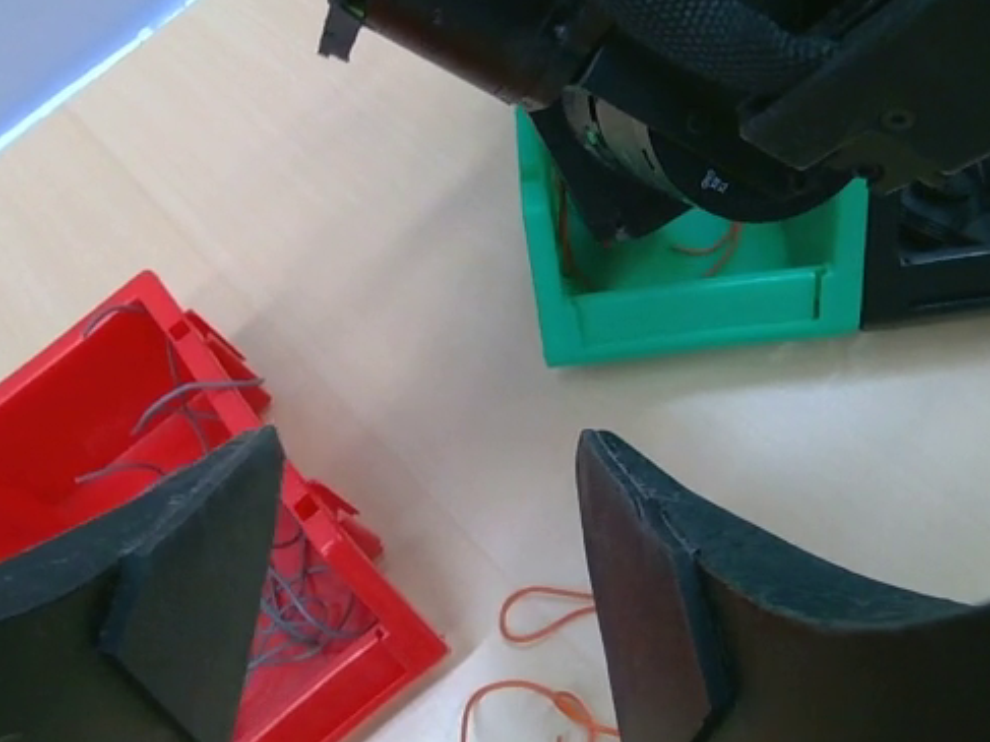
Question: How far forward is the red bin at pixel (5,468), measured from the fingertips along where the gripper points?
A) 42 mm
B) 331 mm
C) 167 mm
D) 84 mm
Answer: D

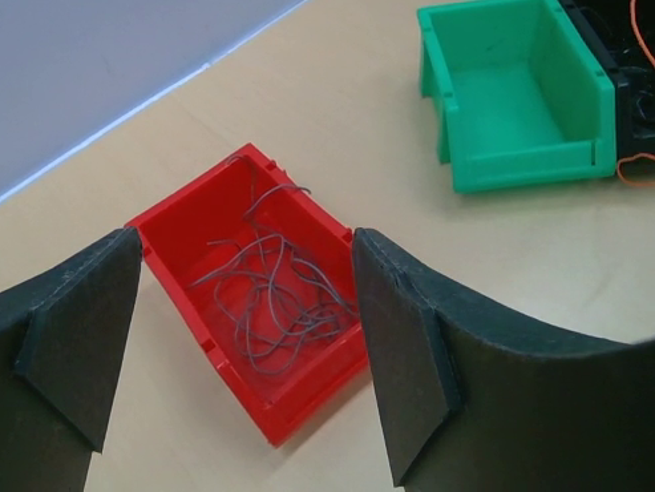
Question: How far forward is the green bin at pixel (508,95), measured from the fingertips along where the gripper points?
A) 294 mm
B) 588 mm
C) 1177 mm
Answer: A

